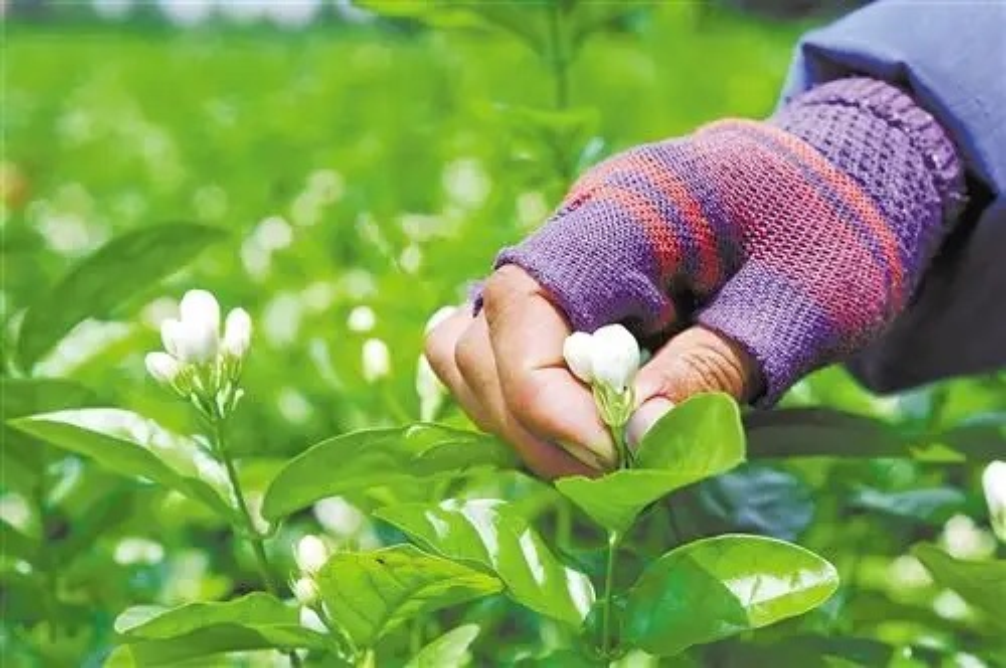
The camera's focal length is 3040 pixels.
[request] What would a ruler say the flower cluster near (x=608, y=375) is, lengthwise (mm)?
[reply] about 37 mm
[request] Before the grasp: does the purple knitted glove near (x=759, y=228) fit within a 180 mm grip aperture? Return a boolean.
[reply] true
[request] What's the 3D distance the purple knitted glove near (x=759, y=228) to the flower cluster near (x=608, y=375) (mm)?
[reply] about 105 mm
